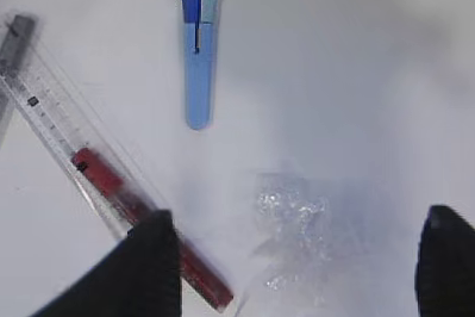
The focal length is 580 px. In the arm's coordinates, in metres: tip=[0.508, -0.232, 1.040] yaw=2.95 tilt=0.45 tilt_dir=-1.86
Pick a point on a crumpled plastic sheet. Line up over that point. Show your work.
Crumpled plastic sheet: pixel (299, 243)
Spot straight below the gripper: (269, 151)
Error right in the picture: about 0.018 m
Error up in the picture: about -0.058 m
Picture right, in the arm's axes = (cos(yaw), sin(yaw)) = (cos(2.95), sin(2.95)) = (-0.982, 0.190)
Picture up, in the arm's axes = (-sin(yaw), cos(yaw)) = (-0.190, -0.982)
Move = error right * picture right + error up * picture up = 0.018 * (-0.982, 0.190) + (-0.058) * (-0.190, -0.982) = (-0.007, 0.060) m
Goal = tip + move = (0.508, -0.232) + (-0.007, 0.060) = (0.501, -0.172) m
Length of the move = sqrt((-0.007)^2 + 0.060^2) = 0.060 m
Already lined up (within 0.02 m)? 0.060 >= 0.02, so no
